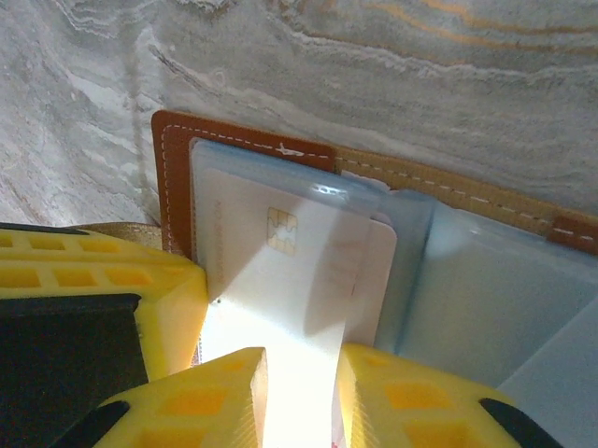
Question: Looking at this photo, is the spot at pixel (79, 108) farther from the camera than the gold chip seen at (282, 229)? Reply YES or NO.
Answer: YES.

Question: How far off is the whitish credit card seen at (280, 270) from the gold chip seen at (282, 229)? Give it in cm.
Answer: 1.1 cm.

Question: Is the gap between the camera and the whitish credit card seen at (280, 270) smaller than 4.9 cm? Reply YES or NO.
Answer: NO.

Question: Find the real distance, not the image one, between the spot at pixel (499, 121) and the spot at pixel (331, 285). Give it in cm.
Answer: 4.9 cm.

Question: Need depth of the spot at pixel (434, 396) from the camera. Give it in cm.
Answer: 6.8 cm.

Question: what is distance of the spot at pixel (404, 315) to the camera
Give it in cm.
Answer: 8.4 cm.

Question: Find which of the spot at pixel (204, 300) and the spot at pixel (491, 398) lies farther from the camera.
Answer: The spot at pixel (204, 300).

